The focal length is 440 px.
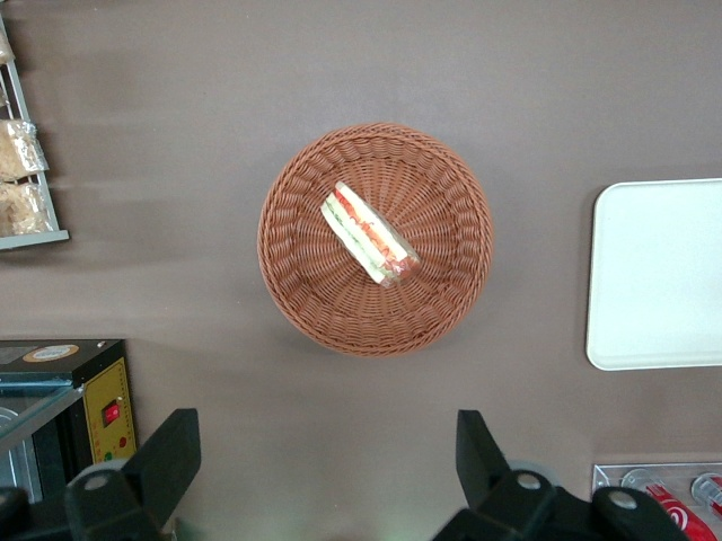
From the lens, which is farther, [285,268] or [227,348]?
[227,348]

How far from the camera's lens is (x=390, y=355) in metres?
0.574

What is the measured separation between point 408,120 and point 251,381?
0.429m

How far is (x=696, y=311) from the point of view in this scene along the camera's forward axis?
613 mm

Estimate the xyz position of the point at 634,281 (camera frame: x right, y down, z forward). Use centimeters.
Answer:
(37.6, 0.7, 60.5)

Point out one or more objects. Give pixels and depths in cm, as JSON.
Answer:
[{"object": "tray", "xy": [657, 274], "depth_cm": 60.3}, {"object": "basket", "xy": [296, 274], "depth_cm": 59.2}]

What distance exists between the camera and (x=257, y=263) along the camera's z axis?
60.7 centimetres

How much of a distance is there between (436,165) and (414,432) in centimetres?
39.0

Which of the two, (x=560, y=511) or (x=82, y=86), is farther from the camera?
(x=82, y=86)

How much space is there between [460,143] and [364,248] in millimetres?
206

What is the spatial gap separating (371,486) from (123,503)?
2.112ft

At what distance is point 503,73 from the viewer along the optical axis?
1.822 feet

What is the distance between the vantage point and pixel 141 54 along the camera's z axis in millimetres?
554

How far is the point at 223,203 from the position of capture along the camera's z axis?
0.591 meters

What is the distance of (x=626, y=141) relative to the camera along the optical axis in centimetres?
57.0

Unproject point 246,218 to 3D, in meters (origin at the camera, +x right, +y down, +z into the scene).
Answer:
(-0.160, -0.079, 0.595)

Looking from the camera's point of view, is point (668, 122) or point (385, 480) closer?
point (668, 122)

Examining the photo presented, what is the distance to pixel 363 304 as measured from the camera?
0.603 meters
